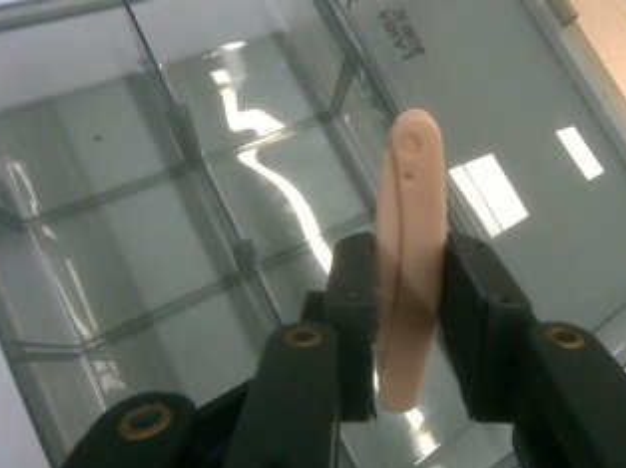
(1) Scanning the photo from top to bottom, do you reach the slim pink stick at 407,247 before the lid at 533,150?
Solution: No.
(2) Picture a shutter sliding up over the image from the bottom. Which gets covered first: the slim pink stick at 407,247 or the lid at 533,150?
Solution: The slim pink stick.
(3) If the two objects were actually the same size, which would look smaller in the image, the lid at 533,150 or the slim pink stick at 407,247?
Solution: The lid.
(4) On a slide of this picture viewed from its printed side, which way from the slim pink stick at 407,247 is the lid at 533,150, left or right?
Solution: Right.
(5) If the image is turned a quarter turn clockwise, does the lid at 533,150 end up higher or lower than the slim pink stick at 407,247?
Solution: Lower.
